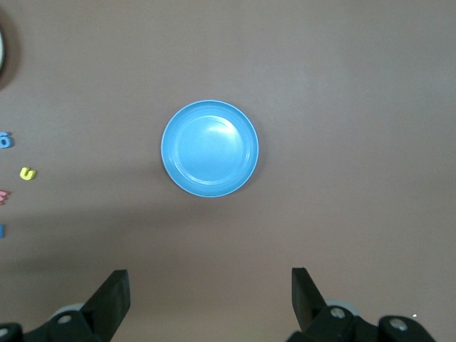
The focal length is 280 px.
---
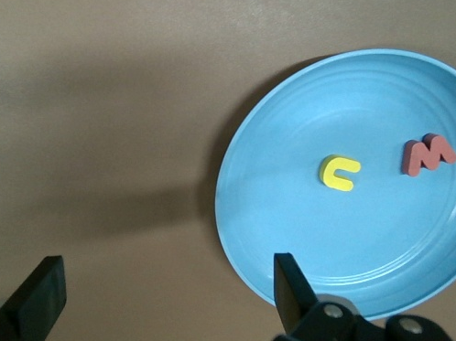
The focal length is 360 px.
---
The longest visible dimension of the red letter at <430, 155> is 33 millimetres.
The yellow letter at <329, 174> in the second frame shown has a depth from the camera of 243 millimetres.
